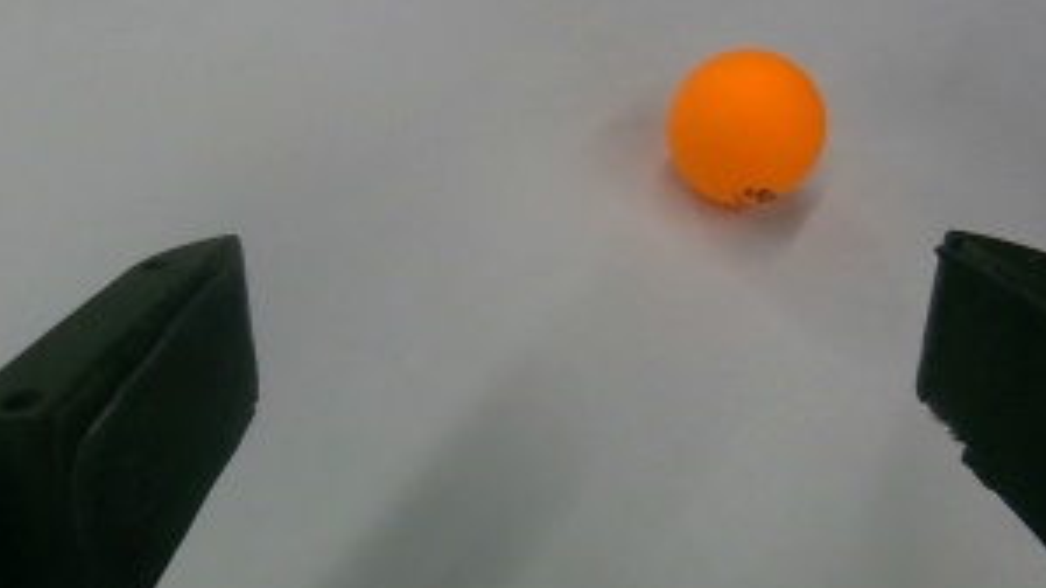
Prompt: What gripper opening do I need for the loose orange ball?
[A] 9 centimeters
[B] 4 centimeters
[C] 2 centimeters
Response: [B]

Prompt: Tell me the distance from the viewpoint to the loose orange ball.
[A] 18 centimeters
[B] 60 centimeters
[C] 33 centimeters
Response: [A]

